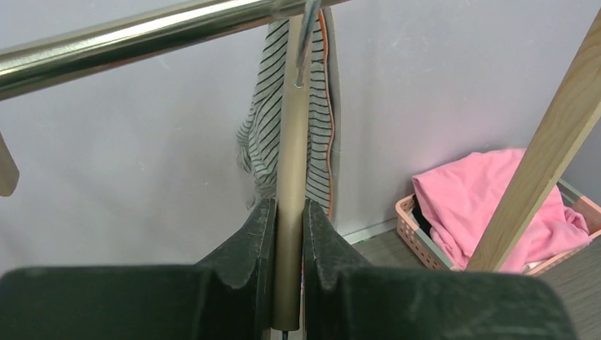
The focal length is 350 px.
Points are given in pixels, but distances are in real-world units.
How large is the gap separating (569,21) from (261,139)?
1.950ft

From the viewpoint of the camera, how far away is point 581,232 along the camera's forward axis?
0.552 m

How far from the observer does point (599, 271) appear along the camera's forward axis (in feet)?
2.018

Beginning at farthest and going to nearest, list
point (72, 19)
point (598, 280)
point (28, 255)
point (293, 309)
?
point (598, 280) > point (28, 255) > point (72, 19) > point (293, 309)

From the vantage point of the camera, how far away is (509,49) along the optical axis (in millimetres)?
529

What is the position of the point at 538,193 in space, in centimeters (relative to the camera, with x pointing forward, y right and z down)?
(25.5, 17.1, 1.7)

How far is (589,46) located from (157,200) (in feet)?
1.553

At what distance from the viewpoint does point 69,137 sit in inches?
15.05

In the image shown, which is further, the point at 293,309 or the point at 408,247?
the point at 408,247

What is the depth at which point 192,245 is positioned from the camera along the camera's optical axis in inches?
22.48

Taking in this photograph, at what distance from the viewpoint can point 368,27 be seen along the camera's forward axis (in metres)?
0.425

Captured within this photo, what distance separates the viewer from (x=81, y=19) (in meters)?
0.318

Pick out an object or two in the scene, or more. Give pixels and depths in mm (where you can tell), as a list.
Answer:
- tan hanger (293,134)
- metal rail (149,30): 89 mm

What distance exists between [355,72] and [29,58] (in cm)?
41.7

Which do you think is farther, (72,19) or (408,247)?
(408,247)

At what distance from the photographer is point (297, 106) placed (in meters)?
0.143

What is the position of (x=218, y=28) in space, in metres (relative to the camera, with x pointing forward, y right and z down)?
(0.097, -0.023, -0.039)

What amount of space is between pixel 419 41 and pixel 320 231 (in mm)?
431
